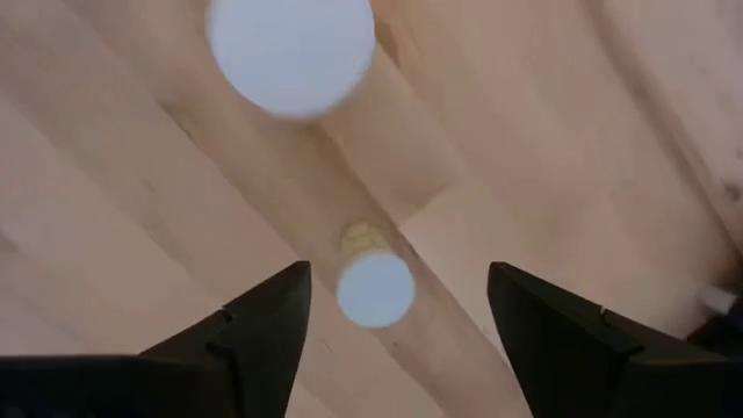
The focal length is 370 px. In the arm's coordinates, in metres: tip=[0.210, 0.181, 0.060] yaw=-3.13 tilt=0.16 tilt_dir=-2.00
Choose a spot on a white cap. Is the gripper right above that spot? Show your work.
White cap: at (293, 45)
Going straight down, the gripper lands at: (399, 263)
Gap right in the picture ≈ -0.030 m
Gap up in the picture ≈ 0.063 m
Picture right, in the arm's axes = (cos(yaw), sin(yaw)) = (cos(-3.13), sin(-3.13)) = (-1.000, -0.012)
Picture up, in the arm's axes = (-sin(yaw), cos(yaw)) = (0.012, -1.000)
Move = gap right × picture right + gap up × picture up = -0.030 × (-1.000, -0.012) + 0.063 × (0.012, -1.000) = (0.031, -0.063) m
Target = tip + move = (0.210, 0.181) + (0.031, -0.063) = (0.241, 0.118) m
Length of the move = √(0.031² + (-0.063)²) = 0.070 m
Lined up (within 0.02 m)? 0.070 ≥ 0.02, so no
